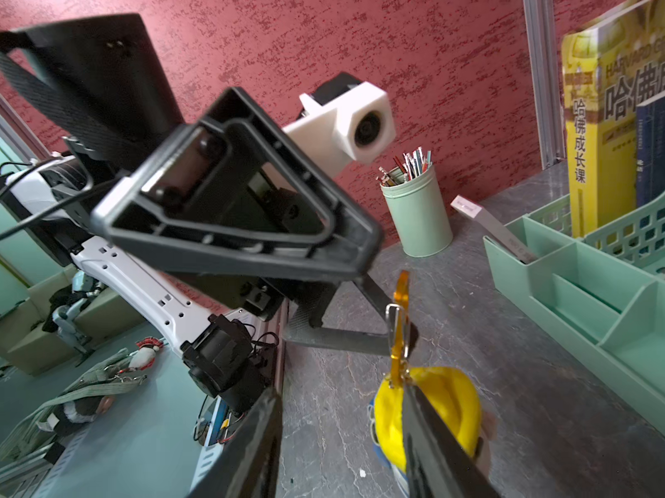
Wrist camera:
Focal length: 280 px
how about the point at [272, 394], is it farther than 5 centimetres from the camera Yes
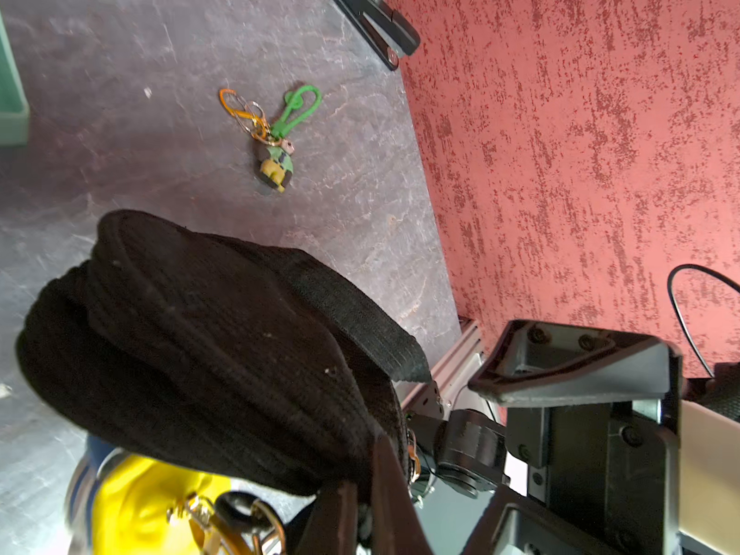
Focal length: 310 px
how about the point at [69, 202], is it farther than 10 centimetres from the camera Yes
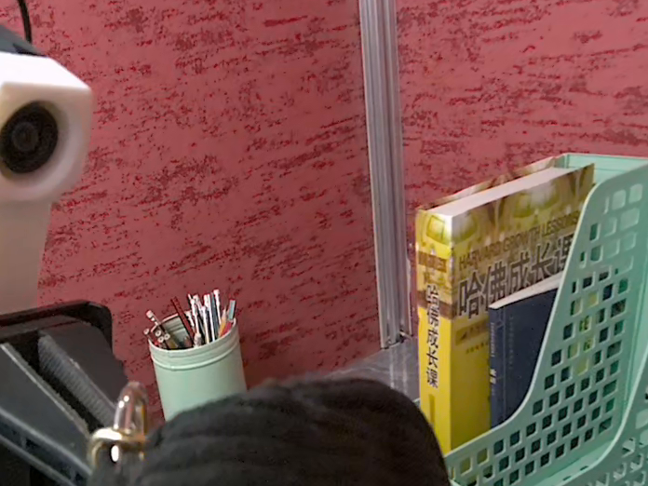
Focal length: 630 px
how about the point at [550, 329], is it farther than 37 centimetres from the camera Yes
